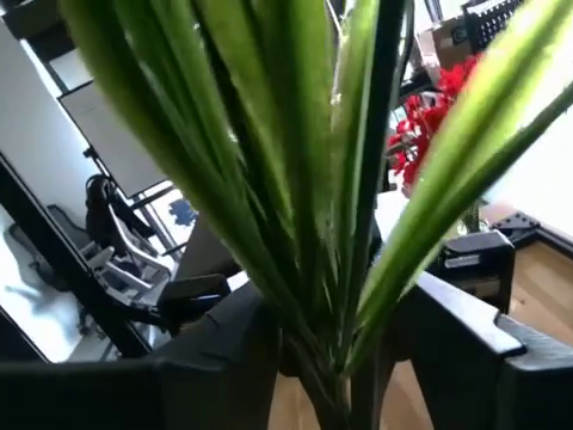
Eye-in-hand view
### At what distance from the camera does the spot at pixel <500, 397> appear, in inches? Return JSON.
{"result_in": 2}

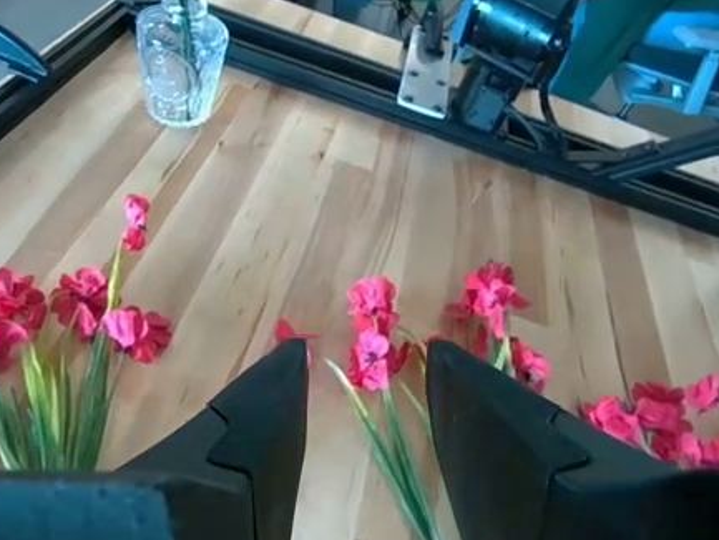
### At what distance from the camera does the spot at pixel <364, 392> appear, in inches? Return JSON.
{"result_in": 13}

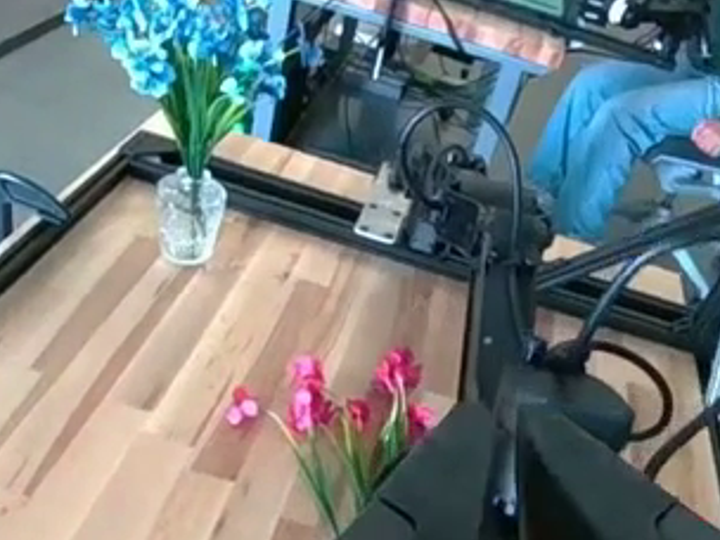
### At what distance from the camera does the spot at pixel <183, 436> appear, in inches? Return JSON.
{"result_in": 26}

